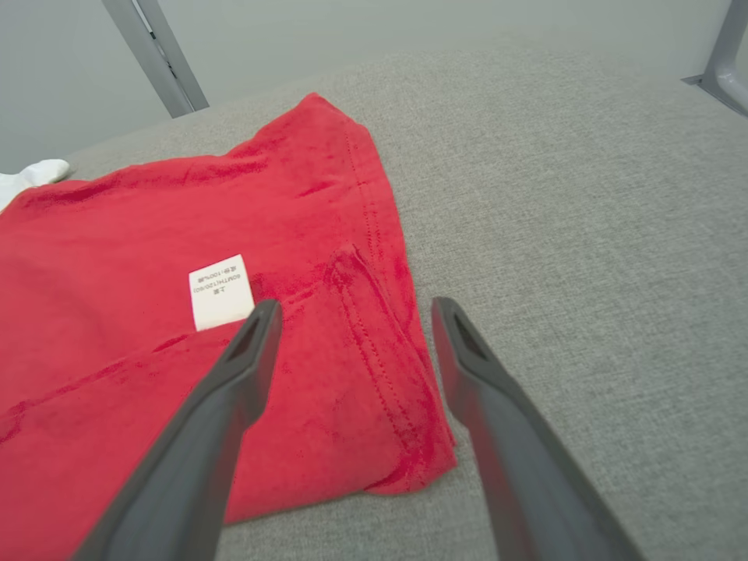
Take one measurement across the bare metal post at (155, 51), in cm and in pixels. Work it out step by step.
Physical span ≈ 7.4 cm
Edges: (138, 62), (176, 39)
Apparent span = √((176 − 138)² + (62 − 39)²) = 44 px
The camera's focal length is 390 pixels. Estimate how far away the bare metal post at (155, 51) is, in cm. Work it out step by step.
Distance from the camera = focal length × physical span ÷ apparent span = 390 × 7.4 ÷ 44 = 65.6 cm
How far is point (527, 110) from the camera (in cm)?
25.0
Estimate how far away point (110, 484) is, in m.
0.148
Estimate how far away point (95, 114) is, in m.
0.667
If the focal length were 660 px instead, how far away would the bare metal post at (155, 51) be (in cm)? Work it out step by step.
Distance from the camera = focal length × physical span ÷ apparent span = 660 × 7.4 ÷ 44 = 111.0 cm
